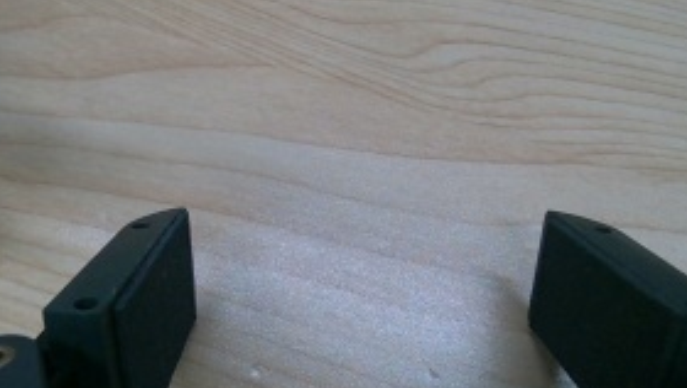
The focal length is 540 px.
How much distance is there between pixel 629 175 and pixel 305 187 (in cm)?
7.4

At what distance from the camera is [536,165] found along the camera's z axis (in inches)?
4.90

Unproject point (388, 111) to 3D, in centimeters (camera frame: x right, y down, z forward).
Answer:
(1.1, -2.0, 13.1)

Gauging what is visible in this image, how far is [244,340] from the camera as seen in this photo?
0.327 feet

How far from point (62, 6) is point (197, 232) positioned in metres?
0.083

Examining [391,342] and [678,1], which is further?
[678,1]

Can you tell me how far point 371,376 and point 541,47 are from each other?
0.098 meters

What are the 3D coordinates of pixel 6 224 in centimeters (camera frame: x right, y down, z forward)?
(-7.2, 0.7, 11.0)

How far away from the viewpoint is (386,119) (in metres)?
0.130

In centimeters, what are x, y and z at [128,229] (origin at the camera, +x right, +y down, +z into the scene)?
(-3.4, 0.6, 8.2)

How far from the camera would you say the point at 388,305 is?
0.344 ft

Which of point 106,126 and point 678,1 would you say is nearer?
point 106,126

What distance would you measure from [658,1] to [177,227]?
148 mm

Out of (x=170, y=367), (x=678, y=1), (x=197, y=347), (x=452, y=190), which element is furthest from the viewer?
(x=678, y=1)

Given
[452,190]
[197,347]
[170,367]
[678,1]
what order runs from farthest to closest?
[678,1]
[452,190]
[197,347]
[170,367]

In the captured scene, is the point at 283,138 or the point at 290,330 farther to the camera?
the point at 283,138

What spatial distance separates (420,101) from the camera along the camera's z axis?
0.437 feet

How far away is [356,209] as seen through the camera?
0.381 feet

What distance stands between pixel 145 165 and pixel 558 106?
9.9cm

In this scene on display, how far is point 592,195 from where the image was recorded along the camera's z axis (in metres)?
0.121

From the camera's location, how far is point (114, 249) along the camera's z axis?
0.075m

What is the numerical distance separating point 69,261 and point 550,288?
9.2 cm

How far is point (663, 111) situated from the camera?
0.442 feet
